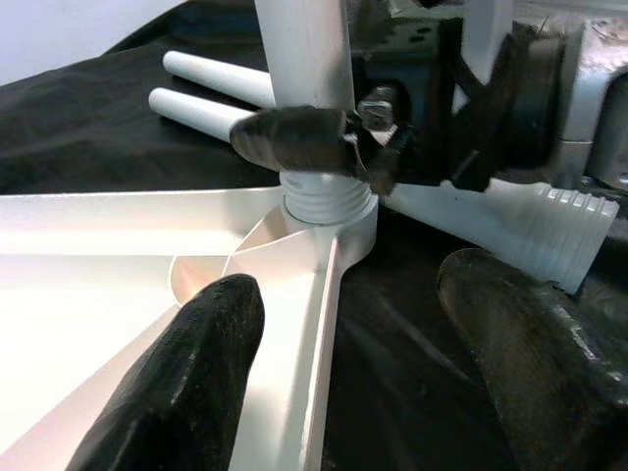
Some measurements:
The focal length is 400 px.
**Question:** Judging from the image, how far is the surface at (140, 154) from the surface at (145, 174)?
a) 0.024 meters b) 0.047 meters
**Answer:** a

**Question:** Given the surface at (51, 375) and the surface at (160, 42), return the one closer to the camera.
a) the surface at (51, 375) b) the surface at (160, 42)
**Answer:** a

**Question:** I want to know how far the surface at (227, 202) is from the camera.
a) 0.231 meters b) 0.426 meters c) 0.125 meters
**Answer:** a

